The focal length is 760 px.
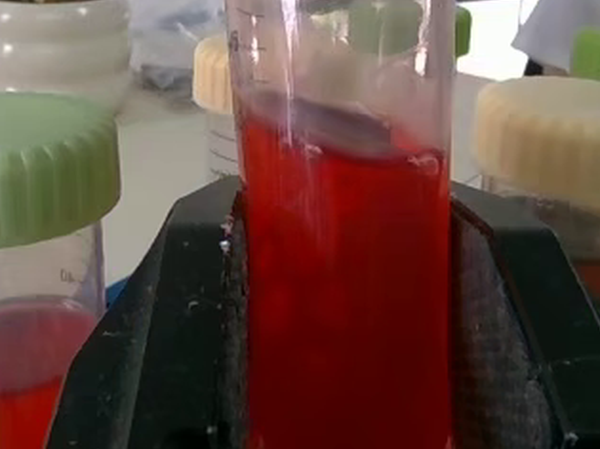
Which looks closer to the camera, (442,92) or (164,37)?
(442,92)

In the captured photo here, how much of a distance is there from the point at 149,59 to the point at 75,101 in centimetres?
44.7

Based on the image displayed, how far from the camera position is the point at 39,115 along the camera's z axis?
0.109 metres

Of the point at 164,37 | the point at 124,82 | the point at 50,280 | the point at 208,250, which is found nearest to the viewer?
the point at 208,250

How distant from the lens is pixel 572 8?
0.890m

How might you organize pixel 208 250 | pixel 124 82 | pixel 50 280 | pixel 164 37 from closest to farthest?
pixel 208 250 < pixel 50 280 < pixel 124 82 < pixel 164 37

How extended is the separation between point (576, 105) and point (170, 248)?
8.8cm

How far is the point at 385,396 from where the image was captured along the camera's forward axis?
8.6cm

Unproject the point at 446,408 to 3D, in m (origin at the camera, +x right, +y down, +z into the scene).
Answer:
(0.016, 0.021, 0.089)

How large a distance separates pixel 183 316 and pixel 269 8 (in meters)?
0.035

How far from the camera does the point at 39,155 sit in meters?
0.098

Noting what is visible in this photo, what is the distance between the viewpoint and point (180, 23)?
0.583 metres

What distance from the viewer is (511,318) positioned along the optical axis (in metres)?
0.068

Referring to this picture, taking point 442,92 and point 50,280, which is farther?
point 50,280

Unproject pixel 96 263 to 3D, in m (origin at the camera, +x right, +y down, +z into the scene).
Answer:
(-0.031, 0.006, 0.115)

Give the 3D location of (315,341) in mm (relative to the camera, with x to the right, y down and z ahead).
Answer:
(2, 13, 85)

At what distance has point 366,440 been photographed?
0.087 metres

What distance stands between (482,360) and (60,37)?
0.401 metres

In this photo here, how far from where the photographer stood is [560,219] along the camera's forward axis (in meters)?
0.131

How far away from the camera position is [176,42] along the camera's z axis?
56.0 cm
